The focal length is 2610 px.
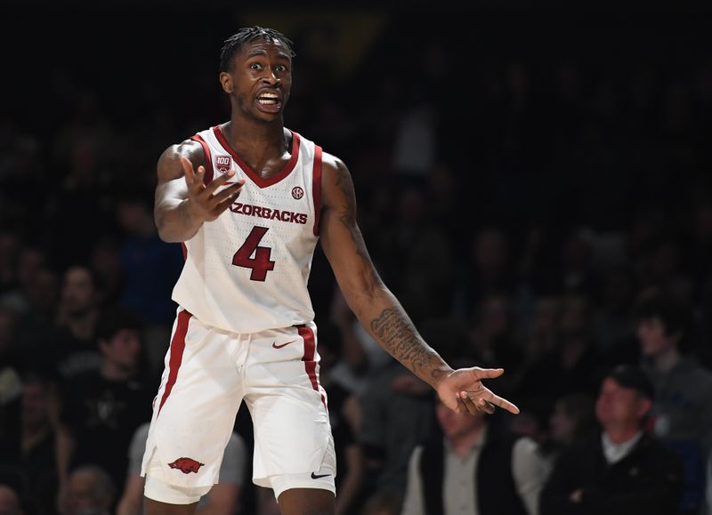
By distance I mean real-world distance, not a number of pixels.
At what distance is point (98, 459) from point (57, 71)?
13994 mm

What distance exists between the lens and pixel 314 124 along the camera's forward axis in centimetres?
2719

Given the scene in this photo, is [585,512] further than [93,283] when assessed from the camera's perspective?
No

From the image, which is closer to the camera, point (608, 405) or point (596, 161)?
point (608, 405)

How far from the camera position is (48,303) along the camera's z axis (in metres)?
20.9

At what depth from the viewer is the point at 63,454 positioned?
661 inches

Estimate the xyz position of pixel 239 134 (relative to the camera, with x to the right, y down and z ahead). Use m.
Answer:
(-0.47, -0.50, 10.57)

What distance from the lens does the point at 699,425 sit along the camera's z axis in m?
15.8

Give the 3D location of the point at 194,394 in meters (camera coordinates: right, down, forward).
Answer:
(-0.63, 0.53, 10.09)

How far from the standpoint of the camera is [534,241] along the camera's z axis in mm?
22234

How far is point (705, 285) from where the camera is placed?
62.6 ft

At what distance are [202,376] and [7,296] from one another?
11.3 meters

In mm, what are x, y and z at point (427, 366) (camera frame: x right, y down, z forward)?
(283, 429, 10289)

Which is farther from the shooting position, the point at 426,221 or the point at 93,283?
the point at 426,221

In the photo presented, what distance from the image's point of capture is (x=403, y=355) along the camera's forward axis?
1045 cm

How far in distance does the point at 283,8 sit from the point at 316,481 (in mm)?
20198

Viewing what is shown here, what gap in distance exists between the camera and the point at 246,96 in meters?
10.5

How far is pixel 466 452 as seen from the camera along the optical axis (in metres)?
14.7

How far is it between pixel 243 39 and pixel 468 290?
1139 centimetres

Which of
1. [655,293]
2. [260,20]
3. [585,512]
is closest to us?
[585,512]

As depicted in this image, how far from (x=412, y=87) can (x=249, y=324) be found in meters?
16.9

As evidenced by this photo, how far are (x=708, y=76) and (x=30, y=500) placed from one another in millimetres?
12367

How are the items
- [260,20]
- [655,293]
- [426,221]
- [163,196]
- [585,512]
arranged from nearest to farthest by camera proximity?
1. [163,196]
2. [585,512]
3. [655,293]
4. [426,221]
5. [260,20]
